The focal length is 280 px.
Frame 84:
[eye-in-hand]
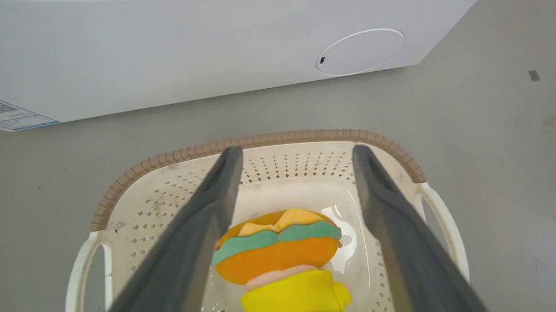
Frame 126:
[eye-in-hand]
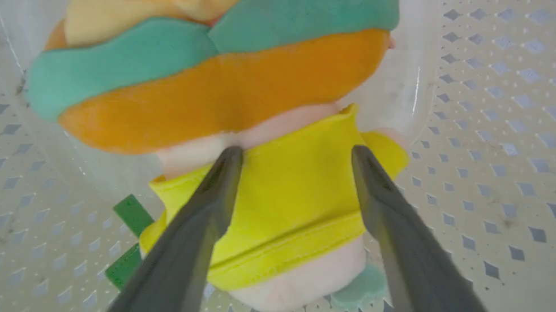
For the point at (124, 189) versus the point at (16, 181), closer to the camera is the point at (16, 181).
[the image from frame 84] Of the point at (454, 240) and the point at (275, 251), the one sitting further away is the point at (275, 251).
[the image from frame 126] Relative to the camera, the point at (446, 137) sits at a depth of 171 mm.
